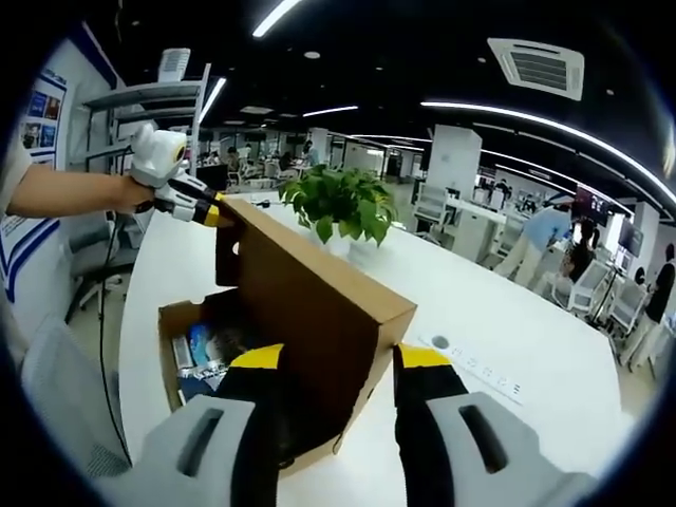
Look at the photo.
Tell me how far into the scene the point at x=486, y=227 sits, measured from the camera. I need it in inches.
It's about 98.6 inches away.
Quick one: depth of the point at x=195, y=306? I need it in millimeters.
Depth: 313 millimeters.
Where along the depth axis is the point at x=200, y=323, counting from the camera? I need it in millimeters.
Depth: 324 millimeters.
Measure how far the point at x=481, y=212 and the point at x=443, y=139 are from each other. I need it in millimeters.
Close to 3244 millimeters.
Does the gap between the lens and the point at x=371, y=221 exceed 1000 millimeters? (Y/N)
N
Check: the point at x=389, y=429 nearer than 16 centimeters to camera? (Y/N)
N
